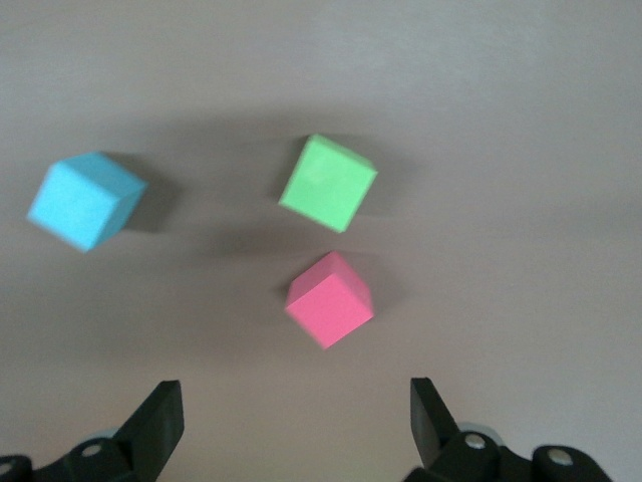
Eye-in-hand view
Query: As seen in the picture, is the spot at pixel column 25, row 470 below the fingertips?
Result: Yes.
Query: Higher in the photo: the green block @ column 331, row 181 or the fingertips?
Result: The green block @ column 331, row 181.
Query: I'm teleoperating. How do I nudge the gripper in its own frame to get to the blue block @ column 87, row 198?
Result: 19.8 cm to the left, 7.8 cm up, 19.2 cm forward.
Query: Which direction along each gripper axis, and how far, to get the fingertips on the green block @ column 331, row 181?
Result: 2.0 cm to the right, 9.2 cm up, 19.1 cm forward.
